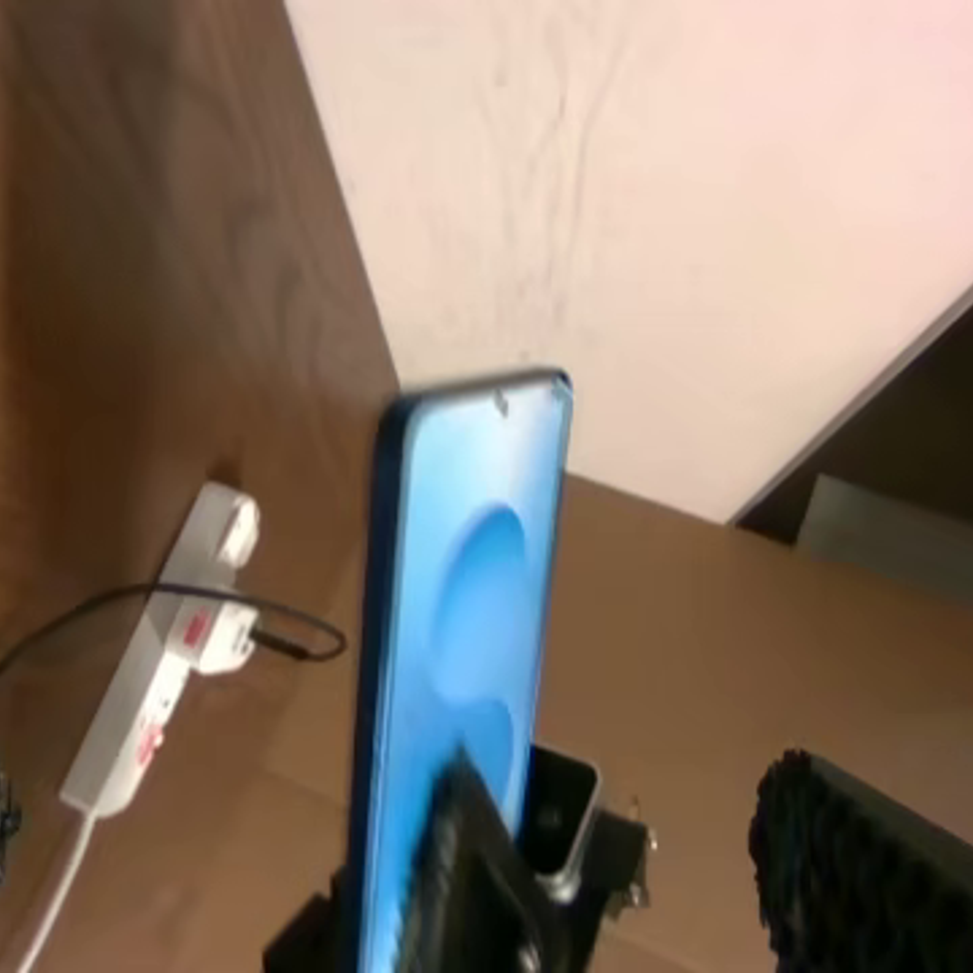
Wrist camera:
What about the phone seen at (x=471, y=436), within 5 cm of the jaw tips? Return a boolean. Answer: false
